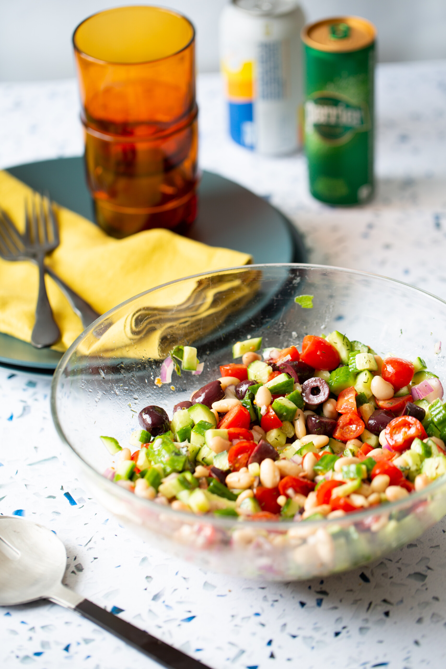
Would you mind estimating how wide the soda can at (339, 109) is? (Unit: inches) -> I'd put it at 1.9 inches.
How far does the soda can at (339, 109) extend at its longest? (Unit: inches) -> Roughly 5.3 inches.
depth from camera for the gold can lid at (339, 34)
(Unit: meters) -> It's 0.748 meters away.
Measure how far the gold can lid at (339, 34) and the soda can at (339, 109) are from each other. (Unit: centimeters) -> My estimate is 5.2 centimeters.
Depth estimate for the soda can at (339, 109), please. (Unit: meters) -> The depth is 0.762 meters.
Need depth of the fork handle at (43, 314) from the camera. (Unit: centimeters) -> Depth: 68.3 centimeters.
